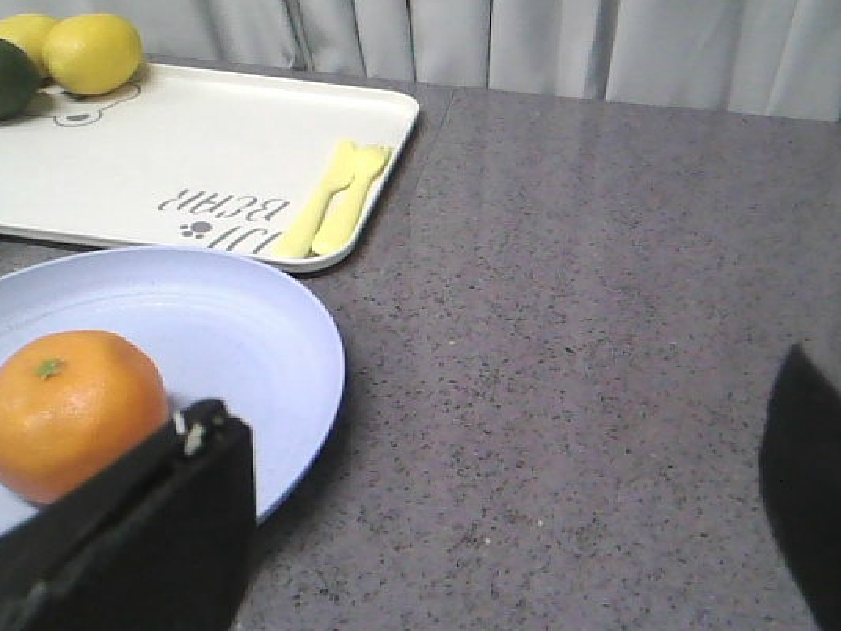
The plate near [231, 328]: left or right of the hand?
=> left
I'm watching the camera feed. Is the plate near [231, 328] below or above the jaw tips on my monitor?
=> above
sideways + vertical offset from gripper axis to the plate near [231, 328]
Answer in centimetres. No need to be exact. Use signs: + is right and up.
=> (-15, -13)
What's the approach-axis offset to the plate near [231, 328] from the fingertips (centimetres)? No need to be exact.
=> 29
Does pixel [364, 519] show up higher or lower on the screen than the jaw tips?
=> lower
